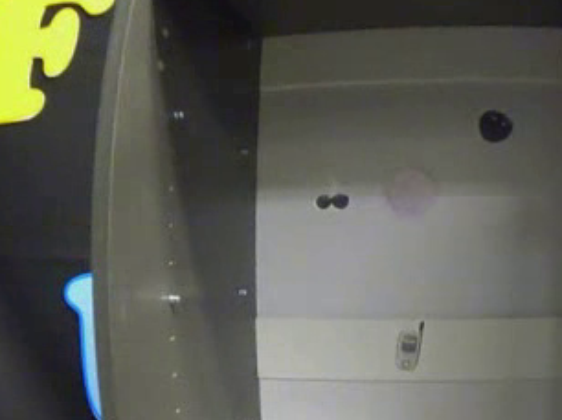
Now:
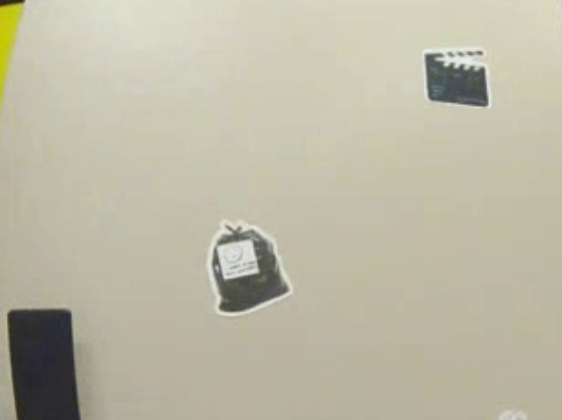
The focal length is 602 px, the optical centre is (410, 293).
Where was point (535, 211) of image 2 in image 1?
moved
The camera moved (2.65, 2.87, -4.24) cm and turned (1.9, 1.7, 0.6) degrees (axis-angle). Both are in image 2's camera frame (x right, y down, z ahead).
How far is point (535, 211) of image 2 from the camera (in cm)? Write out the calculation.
In image 1: it moved, so can't triangulate
Depth by eye ≈ 34.3 cm
